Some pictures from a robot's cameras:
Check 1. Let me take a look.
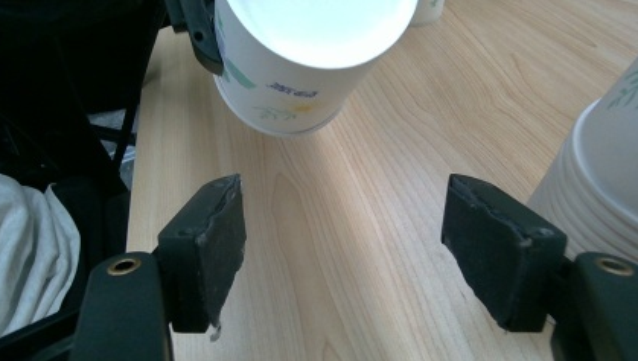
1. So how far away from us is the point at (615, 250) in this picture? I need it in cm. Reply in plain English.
Close to 10.9 centimeters.
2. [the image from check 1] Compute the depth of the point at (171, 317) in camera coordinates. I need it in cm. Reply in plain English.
6.9 centimeters from the camera.
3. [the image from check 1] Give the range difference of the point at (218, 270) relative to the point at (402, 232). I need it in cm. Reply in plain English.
-13.7 centimeters.
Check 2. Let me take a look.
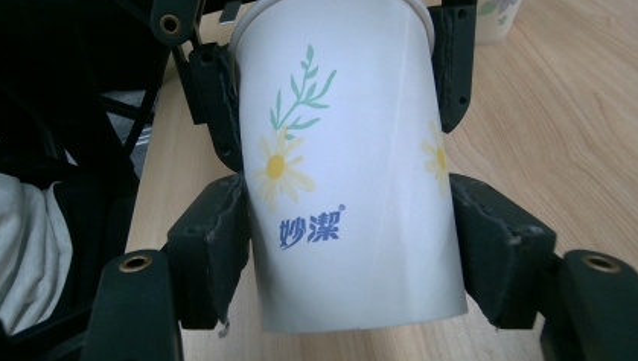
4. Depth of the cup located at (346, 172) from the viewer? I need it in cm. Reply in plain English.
I'd say 7.0 centimeters.
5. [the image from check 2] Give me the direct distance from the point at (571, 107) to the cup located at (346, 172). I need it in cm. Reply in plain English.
I get 24.5 centimeters.
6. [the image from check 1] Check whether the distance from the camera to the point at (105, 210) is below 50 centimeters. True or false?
True.
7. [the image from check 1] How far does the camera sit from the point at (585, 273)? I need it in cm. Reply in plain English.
Roughly 6.1 centimeters.
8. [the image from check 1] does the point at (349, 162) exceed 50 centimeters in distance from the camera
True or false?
False.
